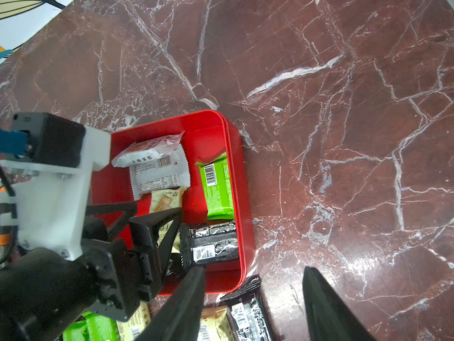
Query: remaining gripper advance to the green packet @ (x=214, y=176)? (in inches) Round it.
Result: 6 in
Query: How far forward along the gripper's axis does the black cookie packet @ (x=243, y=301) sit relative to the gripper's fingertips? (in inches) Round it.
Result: 3 in
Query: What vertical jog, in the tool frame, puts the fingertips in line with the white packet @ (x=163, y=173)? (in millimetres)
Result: 38 mm down
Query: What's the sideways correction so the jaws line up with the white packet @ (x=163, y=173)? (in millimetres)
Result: 126 mm left
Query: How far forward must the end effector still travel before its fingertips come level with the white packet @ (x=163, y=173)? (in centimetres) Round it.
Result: 17 cm
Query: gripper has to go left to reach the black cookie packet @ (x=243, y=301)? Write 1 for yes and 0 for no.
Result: 1
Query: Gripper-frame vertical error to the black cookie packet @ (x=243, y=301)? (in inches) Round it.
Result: 6 in down
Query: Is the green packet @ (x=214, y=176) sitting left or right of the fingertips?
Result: left
